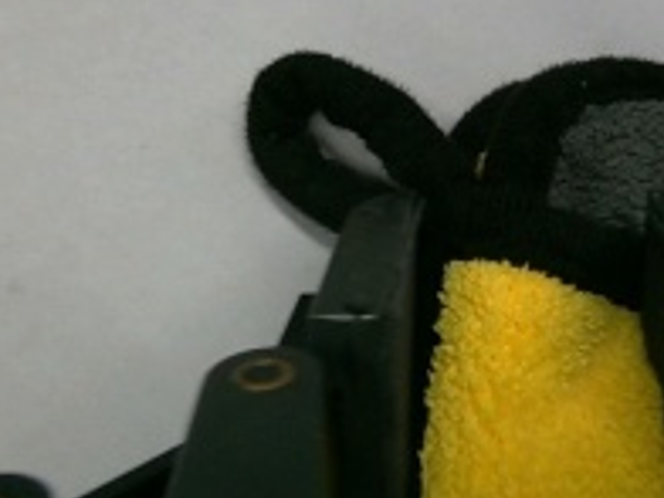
Depth to the surface at (316, 221), please. [cm] Answer in a sentence.

The image puts the surface at (316, 221) at a depth of 10.5 centimeters.

From where this photo was taken, how far away is the surface at (99, 377) in cm? Answer in a sentence.

The surface at (99, 377) has a depth from the camera of 11.1 centimeters.

What distance is the surface at (475, 164) from the camera at in cm? Answer in a sentence.

Seen from the camera, the surface at (475, 164) lies at a depth of 10.1 centimeters.

